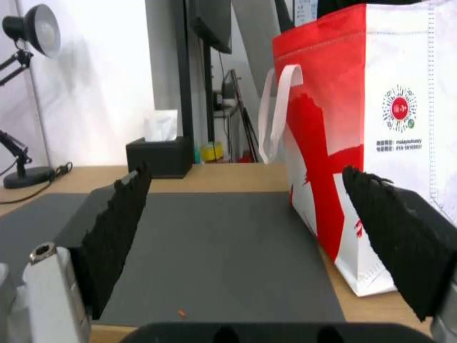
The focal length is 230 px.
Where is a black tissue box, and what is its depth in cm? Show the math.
Location: (169, 158)
Edges: (127, 159), (192, 156)
Size in the image = sqrt((192 - 127)^2 + (159 - 156)^2) = 65 px
Physical size: about 22.9 cm
Distance from the camera = focal length * physical size / size in the image = 230 * 22.9 / 65 = 81.0 cm
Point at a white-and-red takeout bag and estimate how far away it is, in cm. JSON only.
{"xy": [367, 73], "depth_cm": 28.9}
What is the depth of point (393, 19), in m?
0.288
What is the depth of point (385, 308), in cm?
31.2
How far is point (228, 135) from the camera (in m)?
2.039
